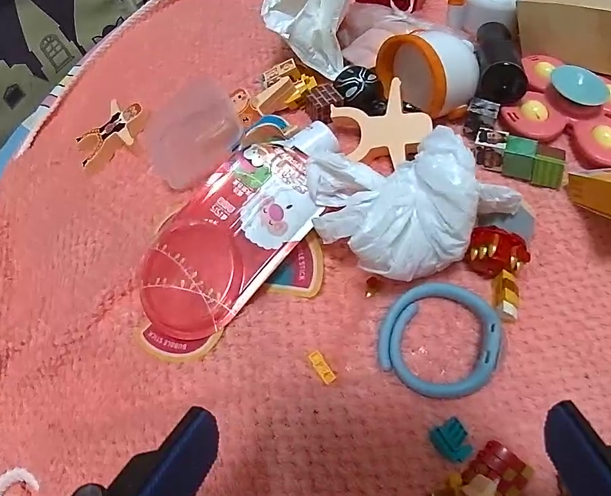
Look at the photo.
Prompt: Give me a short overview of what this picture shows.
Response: A jumble of small toys, plastic pieces and packaging is spread over a textured pink surface. A knotted white plastic bag and a pale blue ring-shaped tube stand out near the middle, with small toy bricks scattered around. Dark gripper tips show at the bottom of the view.

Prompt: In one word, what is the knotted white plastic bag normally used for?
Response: Carrying

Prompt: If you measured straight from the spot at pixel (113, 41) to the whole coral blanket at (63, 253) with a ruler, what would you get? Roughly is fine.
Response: 278 mm.

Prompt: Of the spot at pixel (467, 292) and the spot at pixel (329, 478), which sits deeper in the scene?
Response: The spot at pixel (467, 292).

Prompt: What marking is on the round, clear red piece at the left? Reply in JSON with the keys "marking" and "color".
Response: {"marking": "curved stitch lines like those on a baseball", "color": "white"}

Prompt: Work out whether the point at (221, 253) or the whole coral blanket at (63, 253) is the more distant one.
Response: The whole coral blanket.

